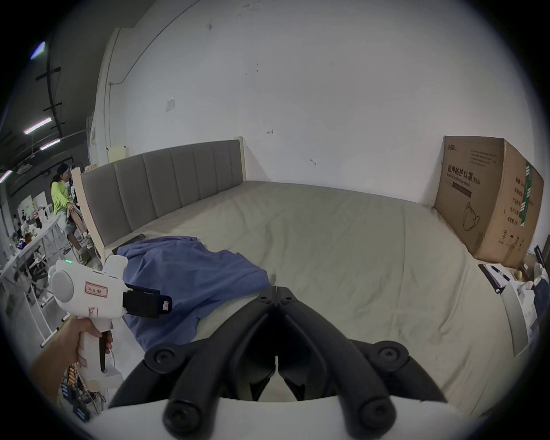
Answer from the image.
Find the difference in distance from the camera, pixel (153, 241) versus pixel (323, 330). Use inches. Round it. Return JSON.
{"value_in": 17}
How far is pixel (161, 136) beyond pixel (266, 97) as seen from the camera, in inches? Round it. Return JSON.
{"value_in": 28}
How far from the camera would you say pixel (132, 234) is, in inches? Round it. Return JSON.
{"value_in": 22}
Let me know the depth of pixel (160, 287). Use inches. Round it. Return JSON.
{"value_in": 12}
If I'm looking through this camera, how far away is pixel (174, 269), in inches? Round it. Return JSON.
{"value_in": 14}
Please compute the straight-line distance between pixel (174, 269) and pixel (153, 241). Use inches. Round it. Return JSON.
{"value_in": 10}
